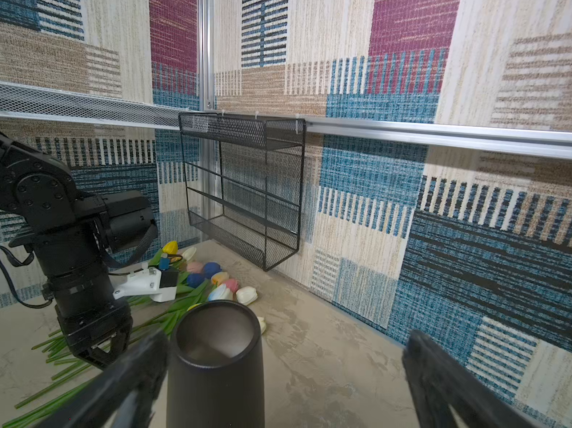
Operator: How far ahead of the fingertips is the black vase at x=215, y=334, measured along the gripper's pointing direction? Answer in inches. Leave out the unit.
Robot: 3.6
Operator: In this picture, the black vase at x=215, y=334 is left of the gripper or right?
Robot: left
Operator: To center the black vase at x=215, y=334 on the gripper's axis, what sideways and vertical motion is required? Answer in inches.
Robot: 2.5 to the left; 4.5 down
